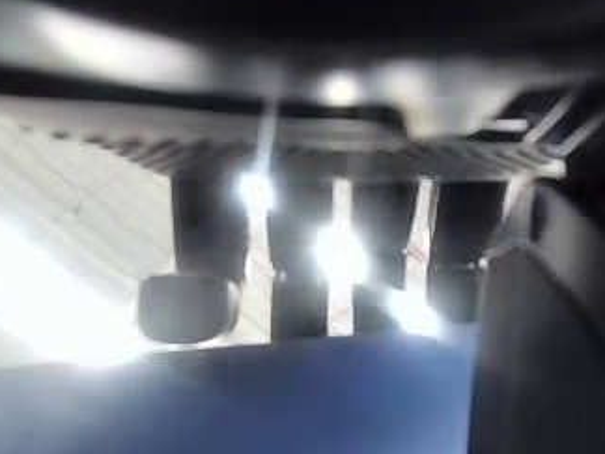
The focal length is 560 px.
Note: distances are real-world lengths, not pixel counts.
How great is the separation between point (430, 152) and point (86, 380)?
62 mm

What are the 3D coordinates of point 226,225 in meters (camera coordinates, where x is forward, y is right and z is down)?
(0.110, -0.015, 0.000)

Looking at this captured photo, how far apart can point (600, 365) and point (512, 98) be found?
0.090 ft

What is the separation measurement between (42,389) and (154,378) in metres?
0.016

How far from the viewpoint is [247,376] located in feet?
0.303

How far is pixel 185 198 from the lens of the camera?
0.108 metres

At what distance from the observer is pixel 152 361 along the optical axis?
0.300ft

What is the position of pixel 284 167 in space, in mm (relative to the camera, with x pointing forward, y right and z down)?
(78, -2, -8)

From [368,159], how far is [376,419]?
0.142ft

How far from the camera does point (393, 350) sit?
102 millimetres

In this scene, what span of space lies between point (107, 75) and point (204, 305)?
0.063 meters

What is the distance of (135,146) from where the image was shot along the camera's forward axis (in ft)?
0.230

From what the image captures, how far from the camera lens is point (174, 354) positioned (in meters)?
0.094

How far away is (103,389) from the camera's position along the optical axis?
0.086 meters

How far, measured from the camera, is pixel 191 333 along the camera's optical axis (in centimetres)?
10.9

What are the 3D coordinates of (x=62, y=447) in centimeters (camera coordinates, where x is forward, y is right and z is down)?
(7.7, -3.3, 3.1)

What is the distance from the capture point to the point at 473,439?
74mm

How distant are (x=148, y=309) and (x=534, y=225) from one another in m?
0.079
